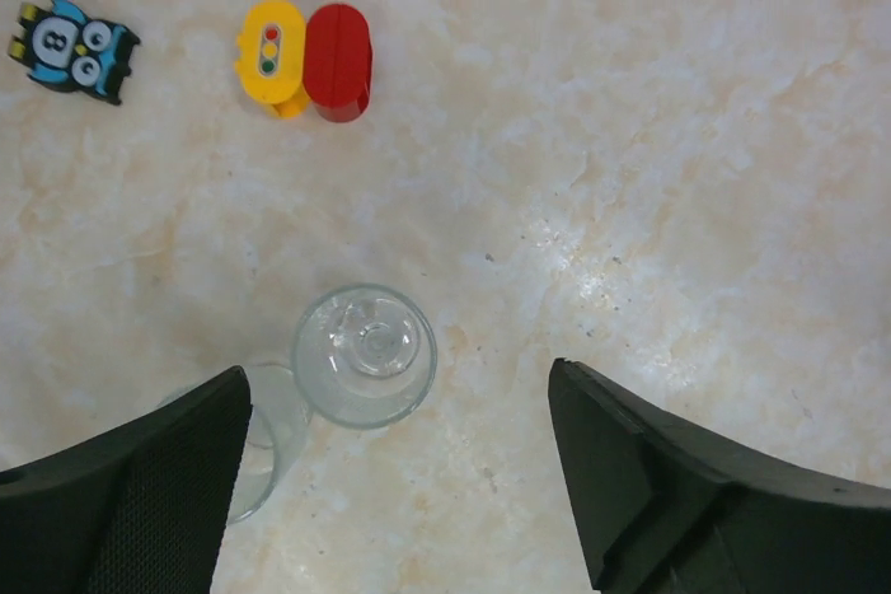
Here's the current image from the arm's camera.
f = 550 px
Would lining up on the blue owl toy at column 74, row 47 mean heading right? No
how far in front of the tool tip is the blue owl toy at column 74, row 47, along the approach The axial distance from the jaws to the blue owl toy at column 74, row 47 is 266 mm.
